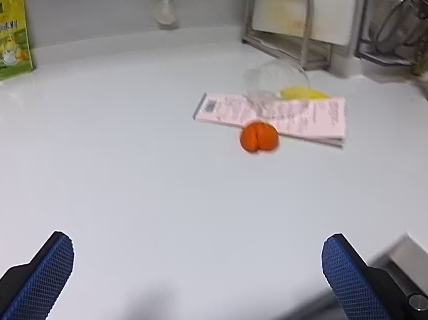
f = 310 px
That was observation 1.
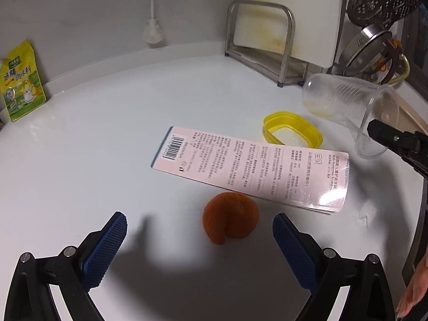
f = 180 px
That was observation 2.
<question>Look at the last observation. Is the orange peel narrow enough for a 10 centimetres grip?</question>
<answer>yes</answer>
